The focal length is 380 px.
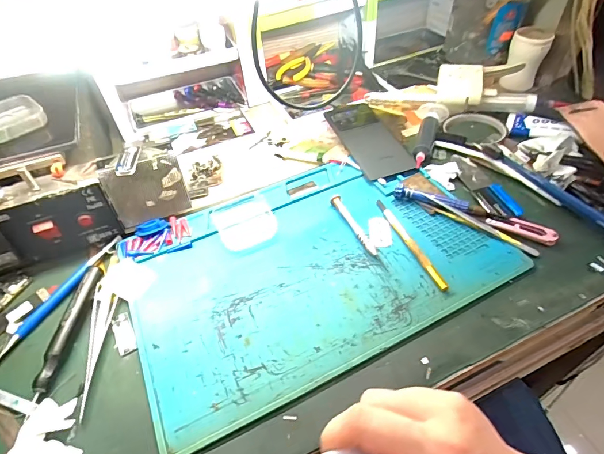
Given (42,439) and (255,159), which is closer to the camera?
(42,439)

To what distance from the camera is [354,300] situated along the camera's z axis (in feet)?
1.202

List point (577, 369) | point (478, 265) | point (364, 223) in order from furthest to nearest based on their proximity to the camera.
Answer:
point (577, 369) > point (364, 223) > point (478, 265)

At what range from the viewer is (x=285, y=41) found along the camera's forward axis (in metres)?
0.697

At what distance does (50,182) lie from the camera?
0.382m

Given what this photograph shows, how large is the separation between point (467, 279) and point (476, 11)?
1.460ft

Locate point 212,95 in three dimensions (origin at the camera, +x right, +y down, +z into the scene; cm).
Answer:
(-14.7, -21.5, 62.5)

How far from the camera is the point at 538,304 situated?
13.96 inches

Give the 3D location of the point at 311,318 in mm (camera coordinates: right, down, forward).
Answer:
(9, 86, 356)

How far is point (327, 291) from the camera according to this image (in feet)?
1.231

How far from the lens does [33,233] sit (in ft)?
1.261

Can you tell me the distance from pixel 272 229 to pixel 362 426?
25.4cm

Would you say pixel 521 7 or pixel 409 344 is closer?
pixel 409 344

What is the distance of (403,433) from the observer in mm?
198

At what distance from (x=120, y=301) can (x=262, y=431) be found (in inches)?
7.58

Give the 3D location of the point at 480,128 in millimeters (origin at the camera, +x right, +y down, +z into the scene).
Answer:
(255, -140, 543)

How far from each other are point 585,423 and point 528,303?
0.842 metres

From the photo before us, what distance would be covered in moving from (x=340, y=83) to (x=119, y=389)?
530 millimetres

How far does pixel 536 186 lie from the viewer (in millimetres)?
450

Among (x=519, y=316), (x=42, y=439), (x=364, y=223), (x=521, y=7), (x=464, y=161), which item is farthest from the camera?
(x=521, y=7)

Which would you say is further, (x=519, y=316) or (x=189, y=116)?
(x=189, y=116)

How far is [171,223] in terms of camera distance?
44.0cm
